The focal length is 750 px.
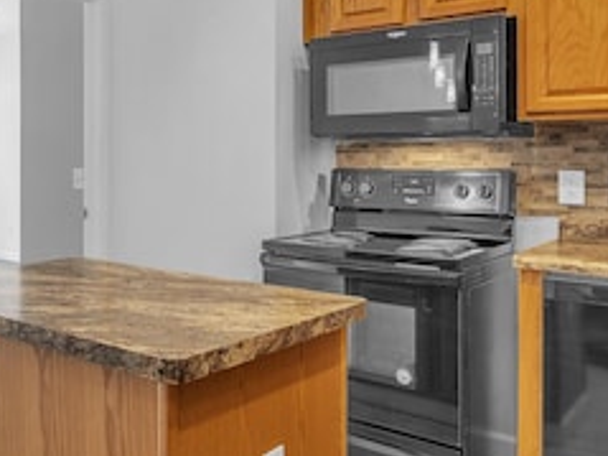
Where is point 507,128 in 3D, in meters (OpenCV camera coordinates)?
(0.68, -0.36, 2.87)

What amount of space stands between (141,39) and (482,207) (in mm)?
1675

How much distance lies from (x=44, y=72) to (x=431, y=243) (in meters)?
3.16

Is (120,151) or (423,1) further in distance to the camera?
(120,151)

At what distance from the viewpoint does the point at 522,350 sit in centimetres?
262

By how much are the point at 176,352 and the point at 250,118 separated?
209cm

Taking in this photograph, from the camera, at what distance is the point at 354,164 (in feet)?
11.5

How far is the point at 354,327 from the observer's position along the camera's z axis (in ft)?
9.19

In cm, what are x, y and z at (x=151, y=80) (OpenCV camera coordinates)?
(-72, -70, 346)

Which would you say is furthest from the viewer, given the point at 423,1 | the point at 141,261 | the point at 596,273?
the point at 141,261

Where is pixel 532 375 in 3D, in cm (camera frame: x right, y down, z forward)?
(67, 45, 261)

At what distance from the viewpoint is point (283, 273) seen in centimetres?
291

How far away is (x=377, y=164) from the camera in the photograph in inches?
137

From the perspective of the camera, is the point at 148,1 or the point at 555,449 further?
the point at 148,1

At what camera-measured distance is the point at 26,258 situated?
5.12 meters

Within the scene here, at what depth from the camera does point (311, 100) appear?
125 inches

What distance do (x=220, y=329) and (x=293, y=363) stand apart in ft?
0.76

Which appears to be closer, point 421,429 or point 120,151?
point 421,429

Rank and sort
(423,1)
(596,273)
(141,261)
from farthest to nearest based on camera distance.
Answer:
(141,261) → (423,1) → (596,273)

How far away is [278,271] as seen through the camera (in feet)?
9.57

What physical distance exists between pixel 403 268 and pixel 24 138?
3167 mm

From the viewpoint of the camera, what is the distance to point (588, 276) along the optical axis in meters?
2.48

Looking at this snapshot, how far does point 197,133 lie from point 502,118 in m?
1.25
